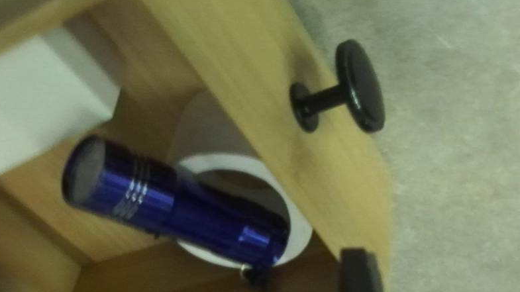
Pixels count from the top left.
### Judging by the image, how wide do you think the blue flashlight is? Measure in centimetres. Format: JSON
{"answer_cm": 2.3}

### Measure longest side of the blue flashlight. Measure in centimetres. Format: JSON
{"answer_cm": 8.6}

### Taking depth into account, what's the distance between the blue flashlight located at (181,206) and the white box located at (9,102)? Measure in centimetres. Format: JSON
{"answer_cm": 6.6}

